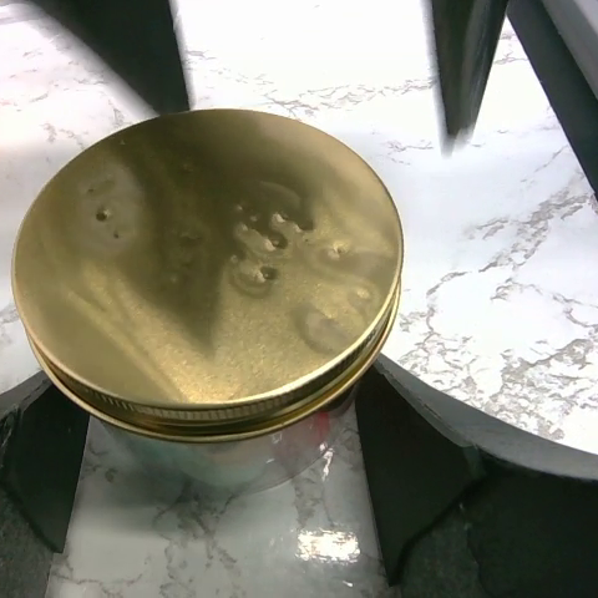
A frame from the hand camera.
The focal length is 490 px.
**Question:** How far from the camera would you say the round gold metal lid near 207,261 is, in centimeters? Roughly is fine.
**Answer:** 10 cm

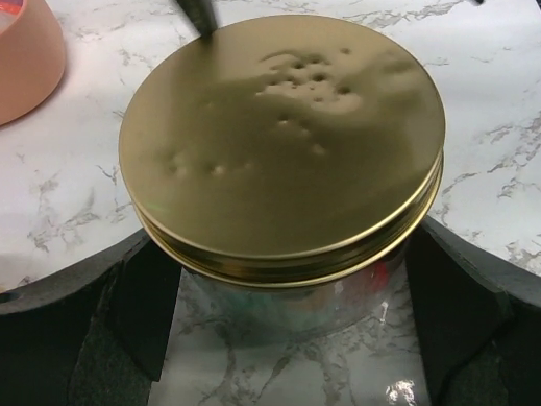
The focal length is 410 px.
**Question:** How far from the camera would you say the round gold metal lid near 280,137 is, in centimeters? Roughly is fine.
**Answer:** 10 cm

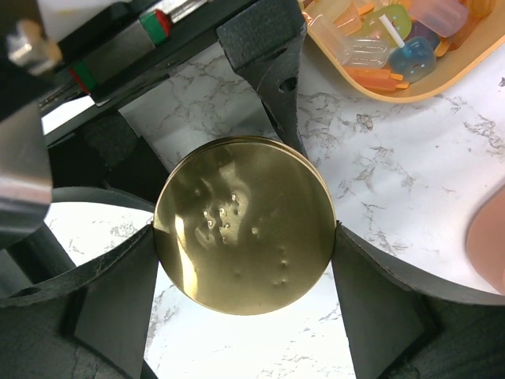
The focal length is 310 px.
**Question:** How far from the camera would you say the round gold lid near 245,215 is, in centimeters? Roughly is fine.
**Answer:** 13 cm

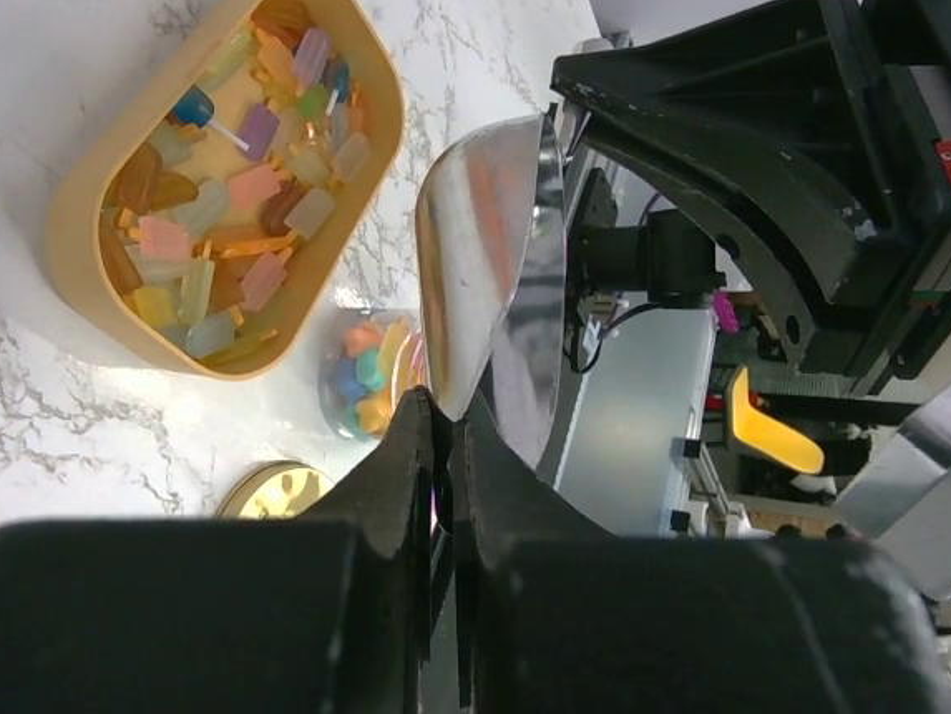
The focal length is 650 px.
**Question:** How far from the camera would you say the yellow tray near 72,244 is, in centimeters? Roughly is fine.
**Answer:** 22 cm

